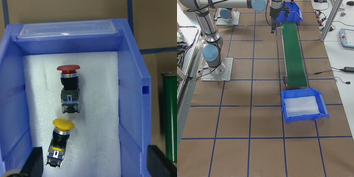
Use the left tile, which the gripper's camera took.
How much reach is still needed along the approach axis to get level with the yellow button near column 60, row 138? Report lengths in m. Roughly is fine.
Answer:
0.13 metres
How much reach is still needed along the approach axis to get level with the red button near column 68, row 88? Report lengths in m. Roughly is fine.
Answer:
0.13 metres
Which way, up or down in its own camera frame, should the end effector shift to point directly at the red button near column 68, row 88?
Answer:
up
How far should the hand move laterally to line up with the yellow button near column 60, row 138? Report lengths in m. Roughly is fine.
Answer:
left by 0.05 metres
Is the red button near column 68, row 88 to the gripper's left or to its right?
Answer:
left
